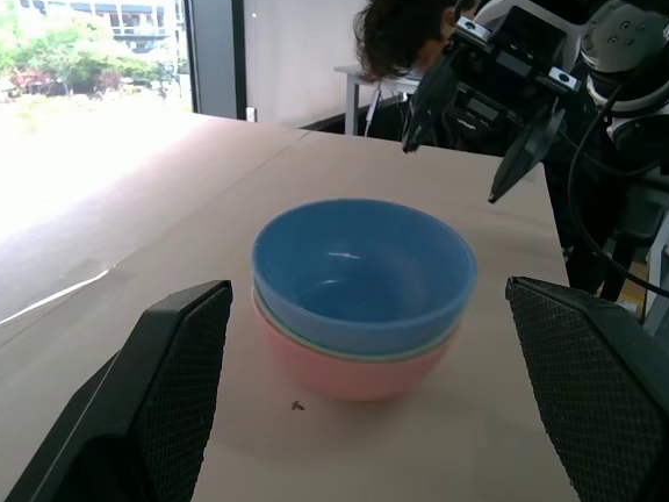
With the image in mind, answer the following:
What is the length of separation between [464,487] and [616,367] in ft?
0.634

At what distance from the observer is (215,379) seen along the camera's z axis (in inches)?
3.51

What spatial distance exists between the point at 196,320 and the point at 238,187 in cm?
48.9

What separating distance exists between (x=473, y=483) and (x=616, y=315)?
0.191 m

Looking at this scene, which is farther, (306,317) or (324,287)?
(324,287)

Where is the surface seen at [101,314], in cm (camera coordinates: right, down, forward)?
(-17.1, 4.7, 33.3)

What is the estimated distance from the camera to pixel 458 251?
266 millimetres

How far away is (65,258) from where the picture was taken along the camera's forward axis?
0.394 metres

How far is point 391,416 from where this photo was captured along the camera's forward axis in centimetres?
26.5

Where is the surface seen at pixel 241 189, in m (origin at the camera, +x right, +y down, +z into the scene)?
(-0.111, -0.073, 0.546)

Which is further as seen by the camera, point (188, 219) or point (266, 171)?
point (266, 171)

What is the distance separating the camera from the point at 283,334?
23.9 centimetres

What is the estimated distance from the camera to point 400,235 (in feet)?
0.987

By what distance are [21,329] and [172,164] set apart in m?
0.336

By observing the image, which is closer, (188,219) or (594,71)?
(594,71)

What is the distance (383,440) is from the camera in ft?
0.819

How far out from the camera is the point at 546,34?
0.846ft
